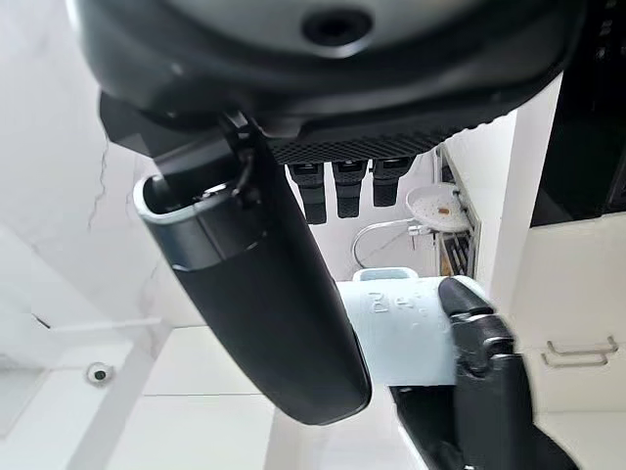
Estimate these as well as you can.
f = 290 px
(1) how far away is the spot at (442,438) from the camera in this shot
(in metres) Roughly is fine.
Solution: Roughly 0.17 m from the viewpoint.
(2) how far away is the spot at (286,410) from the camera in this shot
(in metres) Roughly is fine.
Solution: Roughly 0.10 m from the viewpoint.
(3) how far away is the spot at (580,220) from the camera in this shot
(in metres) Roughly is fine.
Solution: Roughly 0.45 m from the viewpoint.
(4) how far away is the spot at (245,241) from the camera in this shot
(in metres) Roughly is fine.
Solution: Roughly 0.07 m from the viewpoint.
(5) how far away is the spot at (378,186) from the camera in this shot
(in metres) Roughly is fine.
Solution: Roughly 0.15 m from the viewpoint.
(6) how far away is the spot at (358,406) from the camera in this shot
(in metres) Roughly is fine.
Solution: Roughly 0.10 m from the viewpoint.
